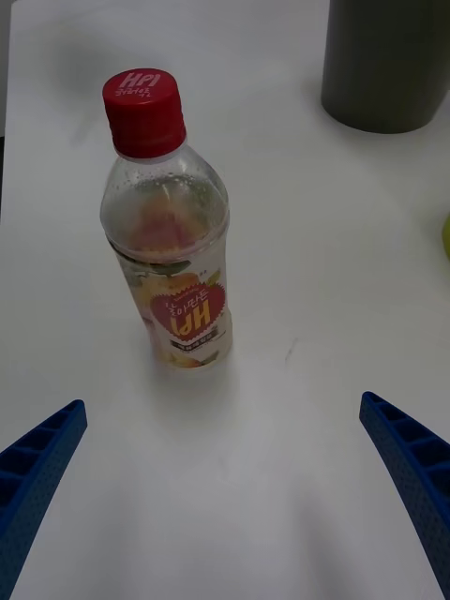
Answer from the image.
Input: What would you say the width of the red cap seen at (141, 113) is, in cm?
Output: 2.9
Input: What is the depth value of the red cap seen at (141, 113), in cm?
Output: 13.6
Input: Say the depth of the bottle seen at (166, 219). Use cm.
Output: 16.7
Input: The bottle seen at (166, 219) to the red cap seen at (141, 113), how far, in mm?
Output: 45
